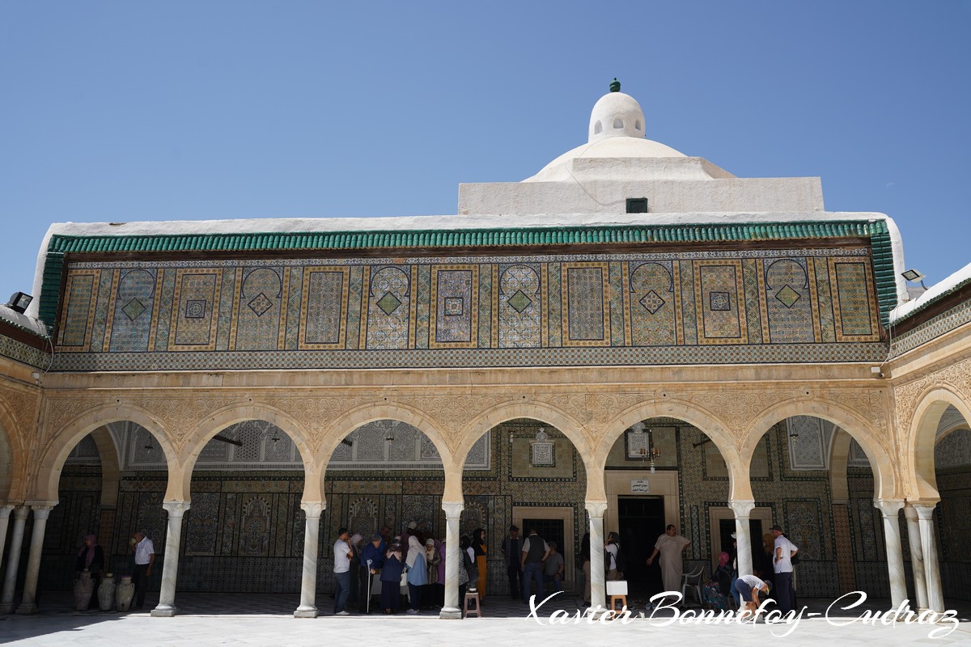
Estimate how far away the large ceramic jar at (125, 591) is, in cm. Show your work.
Opposite edges: (125, 576), (125, 611)
Physical span ≈ 38.0 cm
Span in the image = 611 - 576 = 35 px
Focal length ≈ 800 px
Depth = focal length * physical span / span in the image = 800 * 38.0 / 35 = 868.6 cm
